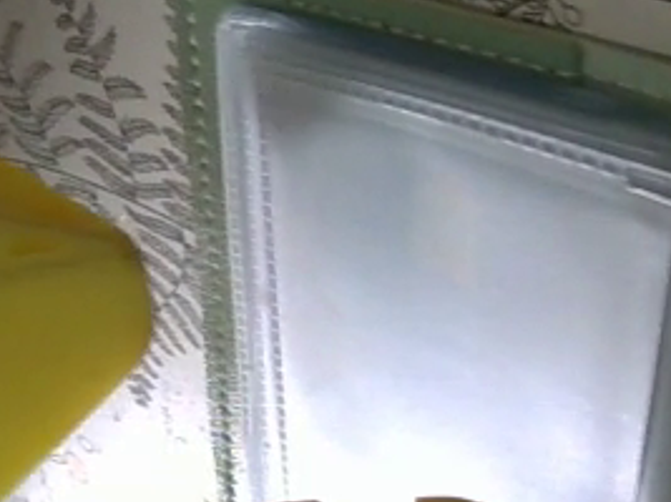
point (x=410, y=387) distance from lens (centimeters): 13
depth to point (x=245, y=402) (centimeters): 17
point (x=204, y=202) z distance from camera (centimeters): 16
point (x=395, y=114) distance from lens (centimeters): 12
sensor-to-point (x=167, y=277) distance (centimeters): 18
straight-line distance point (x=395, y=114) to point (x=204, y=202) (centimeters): 5
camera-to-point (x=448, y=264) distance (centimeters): 12
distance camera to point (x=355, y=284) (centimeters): 13
